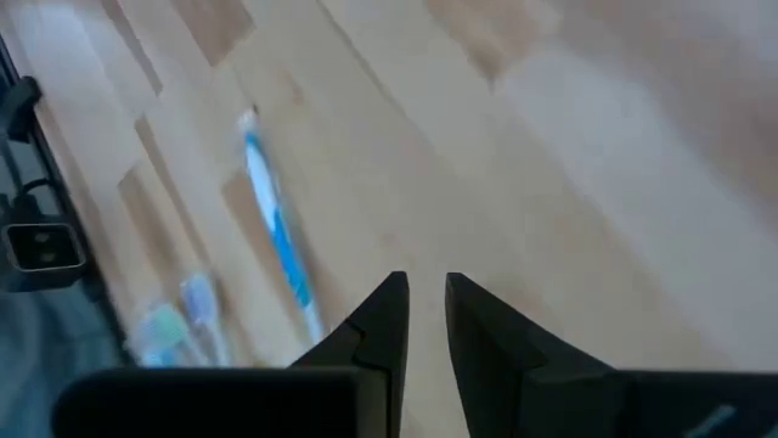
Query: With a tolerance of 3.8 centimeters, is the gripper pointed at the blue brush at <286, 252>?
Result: No
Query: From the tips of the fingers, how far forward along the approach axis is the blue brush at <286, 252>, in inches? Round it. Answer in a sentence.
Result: The approach-axis offset between the TCP and the blue brush at <286, 252> is 5 inches.
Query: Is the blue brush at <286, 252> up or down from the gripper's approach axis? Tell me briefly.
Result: The gripper should go down.
